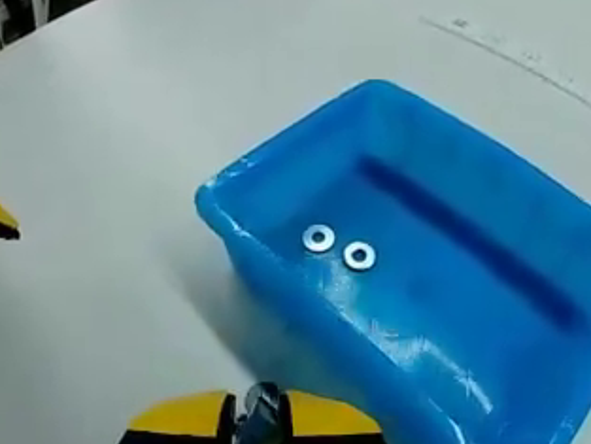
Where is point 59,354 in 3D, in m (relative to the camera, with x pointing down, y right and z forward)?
(0.070, -0.118, 0.170)

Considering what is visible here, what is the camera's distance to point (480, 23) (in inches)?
14.17

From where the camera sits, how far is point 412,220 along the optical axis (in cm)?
20.6

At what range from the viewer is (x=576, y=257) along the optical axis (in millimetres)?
154

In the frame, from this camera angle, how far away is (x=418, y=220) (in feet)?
0.675

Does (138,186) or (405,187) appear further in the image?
(138,186)

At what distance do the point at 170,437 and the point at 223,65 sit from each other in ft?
1.013

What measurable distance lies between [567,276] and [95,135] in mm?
323

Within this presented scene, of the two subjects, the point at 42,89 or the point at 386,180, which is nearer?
the point at 386,180

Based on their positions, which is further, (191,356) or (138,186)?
(138,186)

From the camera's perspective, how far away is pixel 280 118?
27.1 centimetres

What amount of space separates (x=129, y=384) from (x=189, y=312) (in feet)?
0.152

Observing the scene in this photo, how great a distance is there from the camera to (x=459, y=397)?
15.0 cm

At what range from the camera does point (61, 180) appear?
0.246 meters

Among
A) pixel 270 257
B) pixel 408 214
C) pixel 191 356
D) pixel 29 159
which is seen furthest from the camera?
pixel 29 159

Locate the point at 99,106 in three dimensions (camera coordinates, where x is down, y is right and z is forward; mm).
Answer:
(-97, -165, 299)

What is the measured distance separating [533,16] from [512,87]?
0.204 m

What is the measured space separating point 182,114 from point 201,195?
0.151m

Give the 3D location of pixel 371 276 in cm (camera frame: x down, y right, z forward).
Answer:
(2.6, 3.6, 18.8)

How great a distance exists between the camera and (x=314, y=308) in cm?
13.0

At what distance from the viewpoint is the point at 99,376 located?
16.4cm

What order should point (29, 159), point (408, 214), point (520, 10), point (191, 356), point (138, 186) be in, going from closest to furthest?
point (191, 356), point (408, 214), point (138, 186), point (29, 159), point (520, 10)

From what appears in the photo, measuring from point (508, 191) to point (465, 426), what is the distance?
107 millimetres
